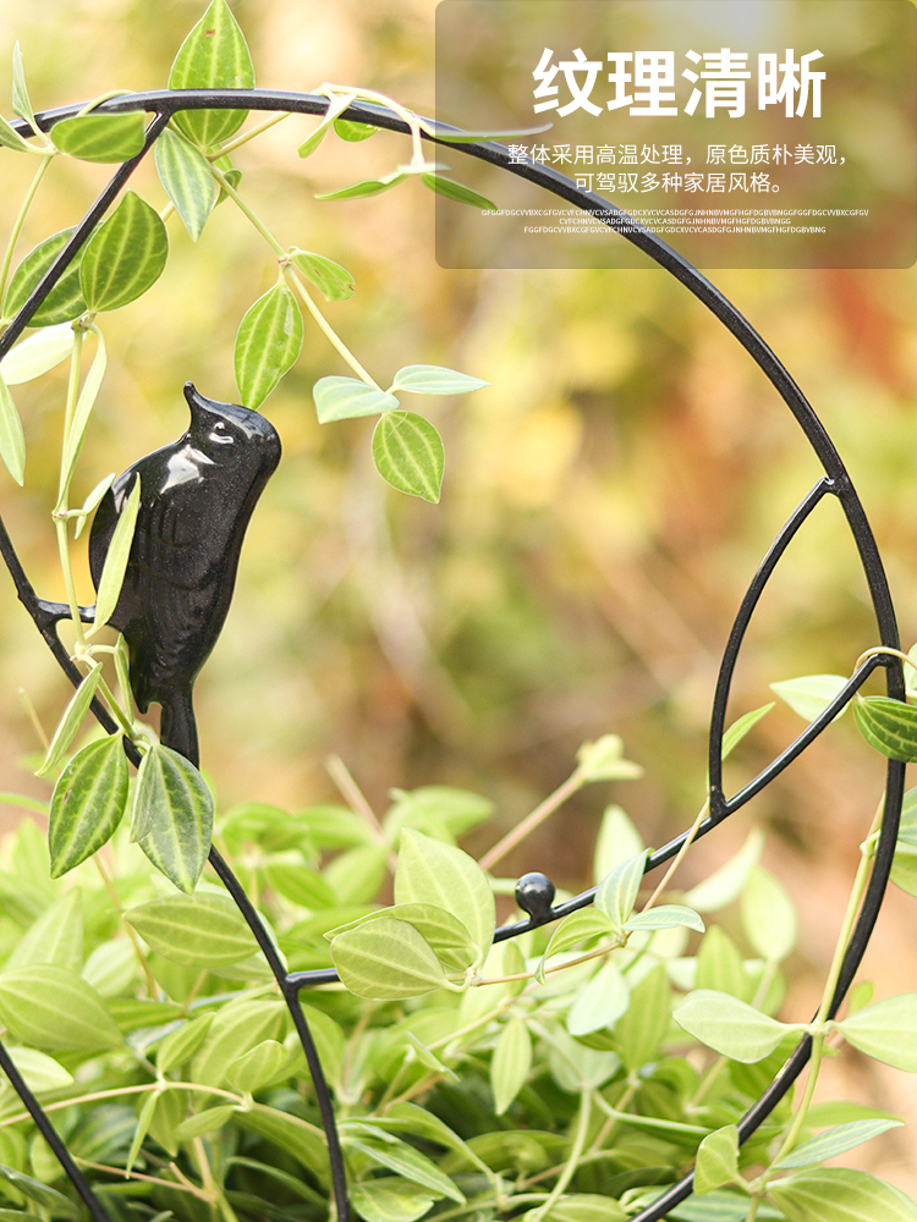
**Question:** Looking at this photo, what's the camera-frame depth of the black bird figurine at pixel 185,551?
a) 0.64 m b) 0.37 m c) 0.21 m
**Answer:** b) 0.37 m

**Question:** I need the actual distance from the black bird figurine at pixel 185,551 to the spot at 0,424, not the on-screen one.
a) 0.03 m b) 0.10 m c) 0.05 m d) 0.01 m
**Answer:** c) 0.05 m

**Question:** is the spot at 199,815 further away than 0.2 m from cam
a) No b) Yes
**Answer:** b) Yes

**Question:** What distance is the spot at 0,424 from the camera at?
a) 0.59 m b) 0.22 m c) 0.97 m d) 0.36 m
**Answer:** d) 0.36 m

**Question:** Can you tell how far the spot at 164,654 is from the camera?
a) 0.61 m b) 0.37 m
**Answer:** b) 0.37 m

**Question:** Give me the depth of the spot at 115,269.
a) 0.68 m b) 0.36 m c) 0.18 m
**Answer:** b) 0.36 m

